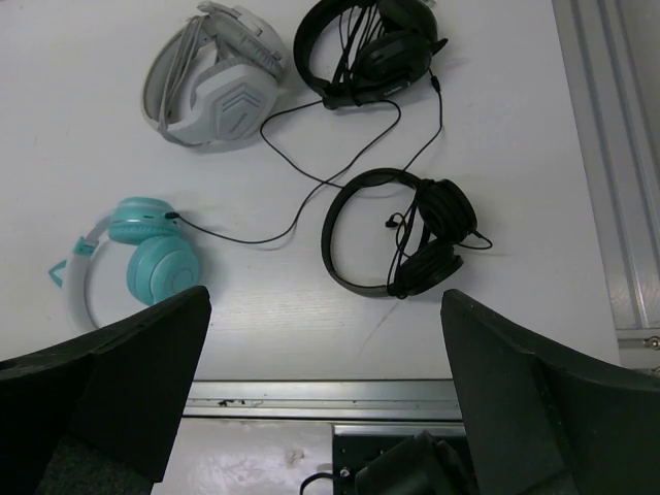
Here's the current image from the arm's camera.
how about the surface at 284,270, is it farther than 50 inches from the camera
Nope.
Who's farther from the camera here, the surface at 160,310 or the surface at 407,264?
surface at 407,264
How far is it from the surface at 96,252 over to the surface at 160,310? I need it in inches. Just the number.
21.5
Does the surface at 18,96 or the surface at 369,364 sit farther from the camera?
surface at 18,96
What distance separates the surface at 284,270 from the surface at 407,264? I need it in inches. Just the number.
6.4
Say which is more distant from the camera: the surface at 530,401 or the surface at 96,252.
surface at 96,252
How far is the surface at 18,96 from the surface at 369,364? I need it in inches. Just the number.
29.3
